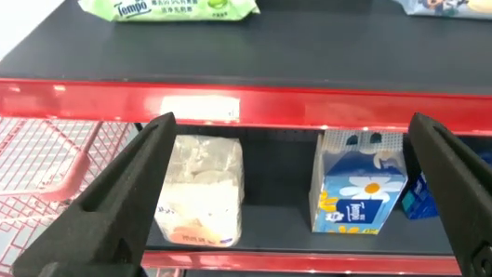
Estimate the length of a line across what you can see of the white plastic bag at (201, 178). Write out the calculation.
Real size ~ 21.1 cm
Endpoints: (196, 244), (205, 136)
Apparent size = sqrt((205 - 196)**2 + (244 - 136)**2) = 108 px
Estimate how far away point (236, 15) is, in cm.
34.6
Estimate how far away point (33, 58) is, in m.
0.318
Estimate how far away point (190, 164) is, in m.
0.550
